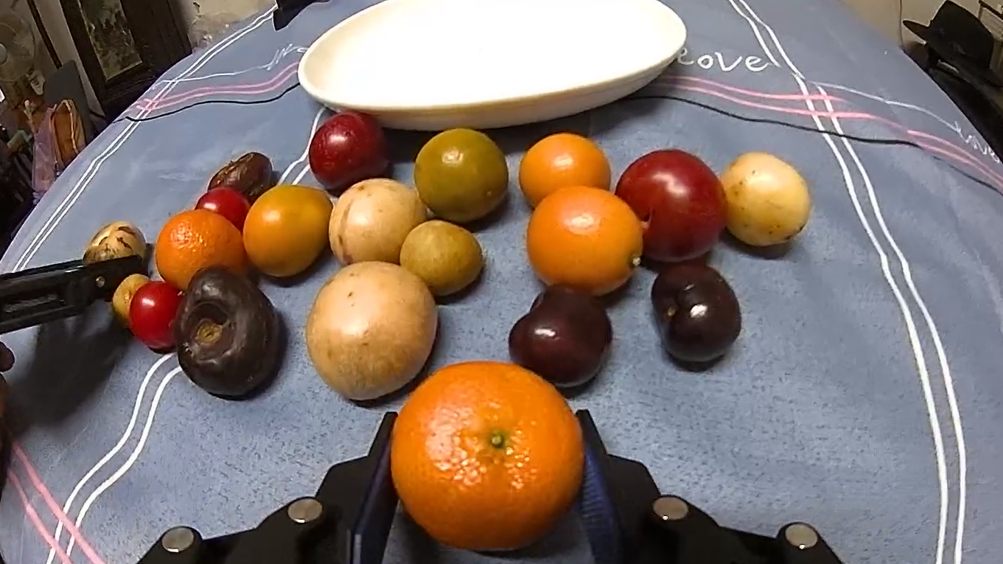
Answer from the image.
Ignore everything else; how wide is the orange fruit at 486,444?
(A) 4 centimetres
(B) 2 centimetres
=> A
Which of the two, the white plate at 486,51 or the orange fruit at 486,444, is further from the camera?
(A) the orange fruit
(B) the white plate
=> B
What distance separates the orange fruit at 486,444 from the white plate at 486,51?
(A) 18 centimetres
(B) 11 centimetres
(C) 28 centimetres
(D) 7 centimetres
=> C
